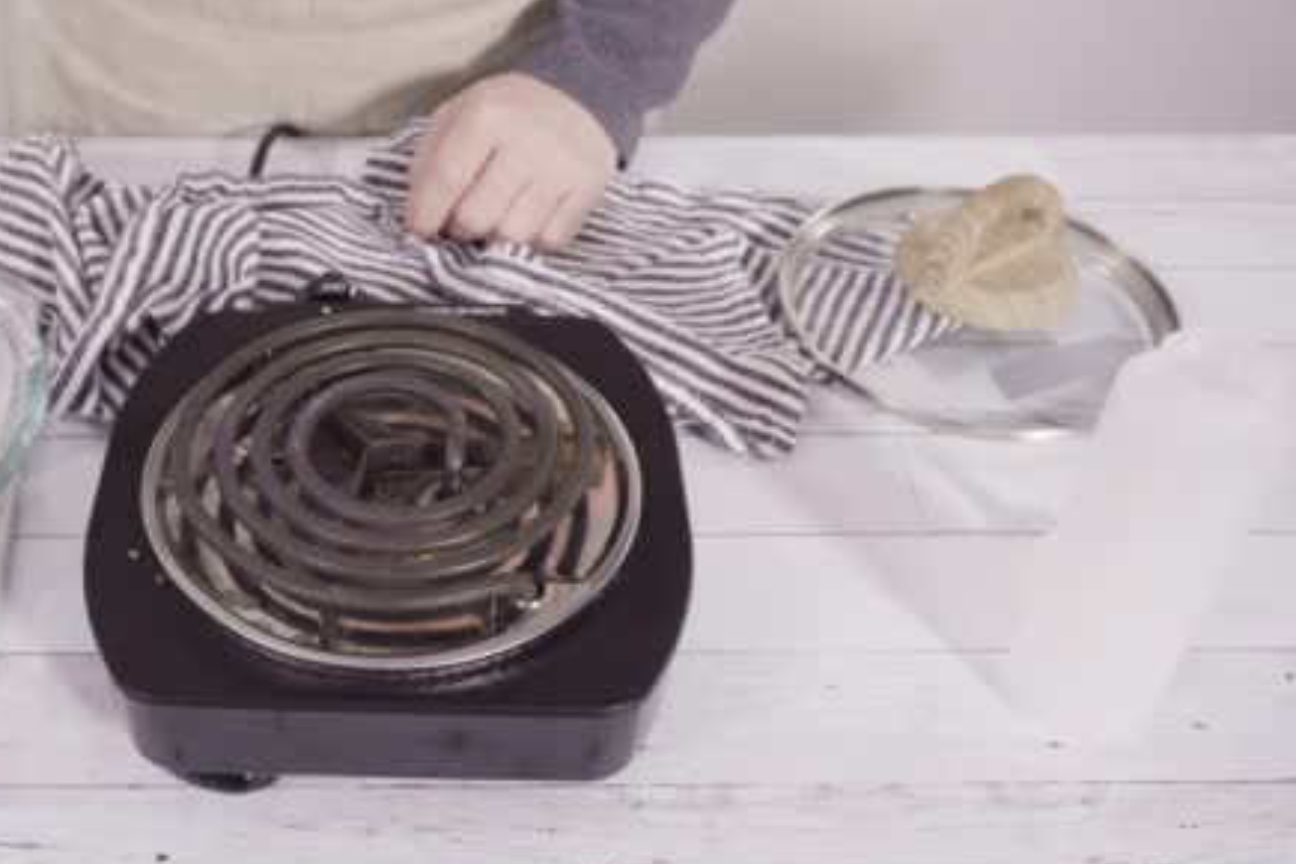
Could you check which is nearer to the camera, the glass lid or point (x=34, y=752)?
Point (x=34, y=752)
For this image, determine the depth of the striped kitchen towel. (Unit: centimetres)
113.9cm
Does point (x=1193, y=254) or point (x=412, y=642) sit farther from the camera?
Point (x=1193, y=254)
